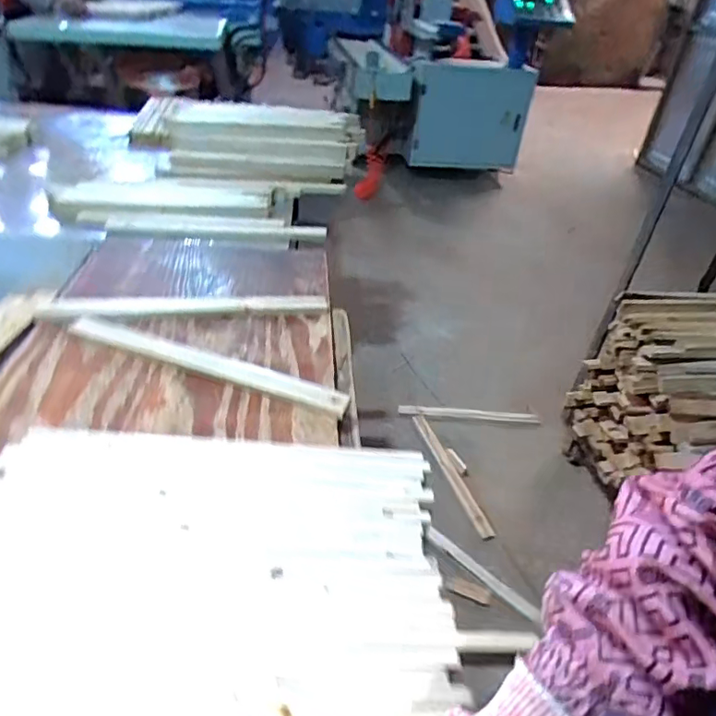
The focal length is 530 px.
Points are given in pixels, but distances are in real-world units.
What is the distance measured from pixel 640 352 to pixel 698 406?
0.571 feet

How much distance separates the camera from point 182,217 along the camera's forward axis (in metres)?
1.332

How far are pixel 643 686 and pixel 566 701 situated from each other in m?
0.047

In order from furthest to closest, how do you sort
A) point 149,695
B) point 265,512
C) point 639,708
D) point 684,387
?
point 684,387 > point 265,512 > point 149,695 > point 639,708

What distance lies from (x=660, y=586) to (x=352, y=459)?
388 millimetres

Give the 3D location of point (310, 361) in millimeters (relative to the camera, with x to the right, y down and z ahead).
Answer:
(-78, 5, 876)

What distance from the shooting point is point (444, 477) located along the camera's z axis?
1.588 meters

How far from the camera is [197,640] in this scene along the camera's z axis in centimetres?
49.0

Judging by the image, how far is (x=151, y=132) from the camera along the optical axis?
1814mm

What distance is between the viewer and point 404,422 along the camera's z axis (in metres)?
1.728

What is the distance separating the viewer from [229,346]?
0.913 m

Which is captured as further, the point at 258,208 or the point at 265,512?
the point at 258,208

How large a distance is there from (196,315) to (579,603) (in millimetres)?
784

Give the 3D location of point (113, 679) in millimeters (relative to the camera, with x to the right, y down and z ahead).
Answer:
(-210, 276, 458)

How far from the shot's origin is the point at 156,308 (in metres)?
0.954

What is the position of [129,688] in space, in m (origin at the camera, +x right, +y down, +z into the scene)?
(-0.194, 0.281, 0.453)

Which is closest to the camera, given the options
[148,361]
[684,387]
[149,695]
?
[149,695]

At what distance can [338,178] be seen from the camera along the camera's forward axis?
157.5 cm

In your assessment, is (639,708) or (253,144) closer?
(639,708)

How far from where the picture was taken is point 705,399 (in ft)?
4.169

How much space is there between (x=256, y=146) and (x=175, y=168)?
1.134 feet

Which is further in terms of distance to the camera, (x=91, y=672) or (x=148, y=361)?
(x=148, y=361)

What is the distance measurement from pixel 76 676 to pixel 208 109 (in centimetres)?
172.5
